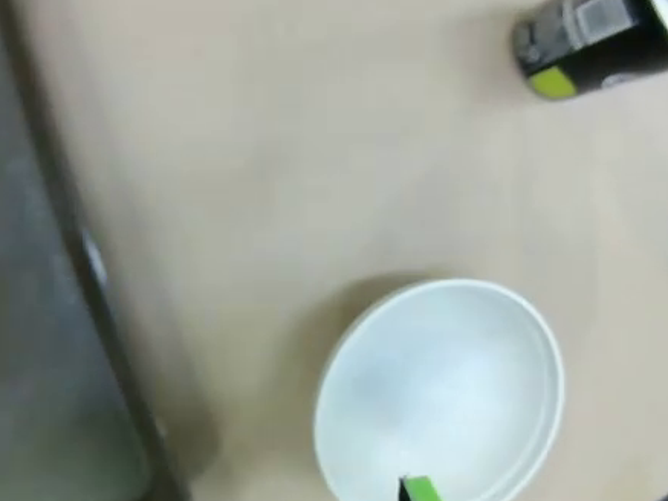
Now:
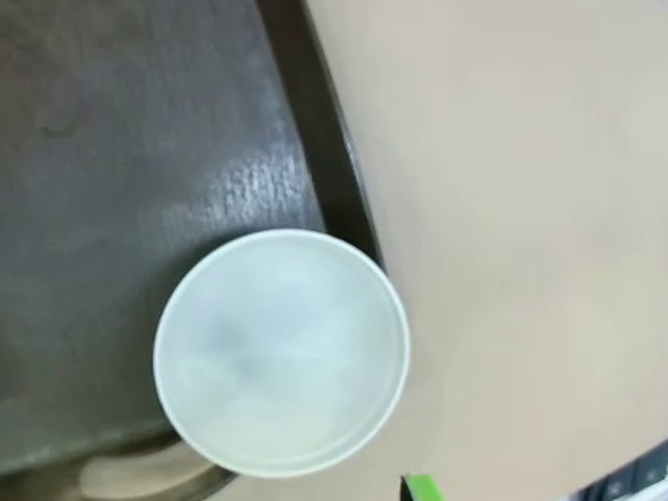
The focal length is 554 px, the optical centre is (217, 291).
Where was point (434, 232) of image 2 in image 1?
[250, 337]
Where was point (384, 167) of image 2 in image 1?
[174, 263]
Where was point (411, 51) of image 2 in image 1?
[212, 107]
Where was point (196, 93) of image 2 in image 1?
out of view
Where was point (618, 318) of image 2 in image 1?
hidden
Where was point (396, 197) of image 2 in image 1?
[193, 299]
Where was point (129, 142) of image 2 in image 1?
out of view
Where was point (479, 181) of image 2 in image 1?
[315, 266]
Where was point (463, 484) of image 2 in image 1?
out of view
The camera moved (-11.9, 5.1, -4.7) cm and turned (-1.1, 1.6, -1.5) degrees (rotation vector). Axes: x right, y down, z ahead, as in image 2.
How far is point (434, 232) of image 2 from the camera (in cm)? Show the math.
Same point in image 1: (250, 337)
Lens distortion: too large to triangulate
Estimated depth ≈ 30.5 cm
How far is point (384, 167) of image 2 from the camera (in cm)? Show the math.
Same point in image 1: (174, 263)
Lens distortion: too large to triangulate
Estimated depth ≈ 29.4 cm
